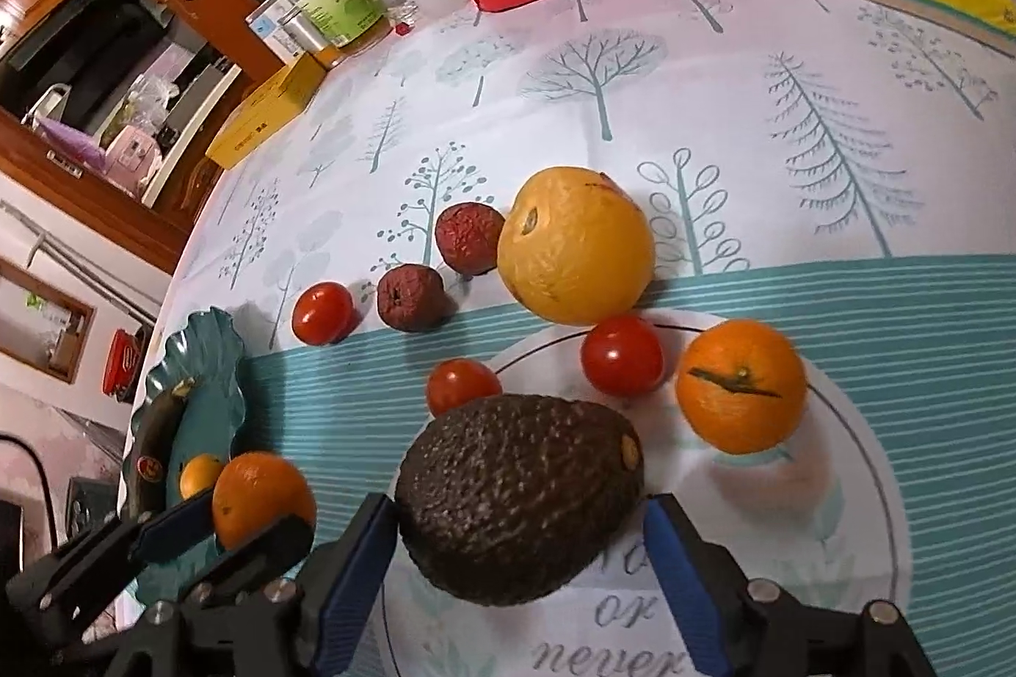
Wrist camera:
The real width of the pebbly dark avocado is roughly 64 millimetres.
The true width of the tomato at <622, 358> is 26 millimetres.
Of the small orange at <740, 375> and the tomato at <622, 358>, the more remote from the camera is the tomato.
